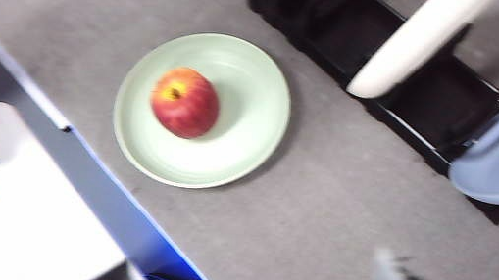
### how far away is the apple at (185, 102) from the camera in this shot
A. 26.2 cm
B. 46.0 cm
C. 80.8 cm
B

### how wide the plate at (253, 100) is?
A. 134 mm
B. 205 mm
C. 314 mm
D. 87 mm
B

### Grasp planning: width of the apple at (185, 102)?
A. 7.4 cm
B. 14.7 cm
A

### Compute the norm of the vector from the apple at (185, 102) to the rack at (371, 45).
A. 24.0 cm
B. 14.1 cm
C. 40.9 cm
A

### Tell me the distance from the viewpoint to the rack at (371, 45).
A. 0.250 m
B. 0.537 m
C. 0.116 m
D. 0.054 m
B

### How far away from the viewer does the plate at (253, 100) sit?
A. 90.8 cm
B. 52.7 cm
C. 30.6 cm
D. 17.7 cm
B

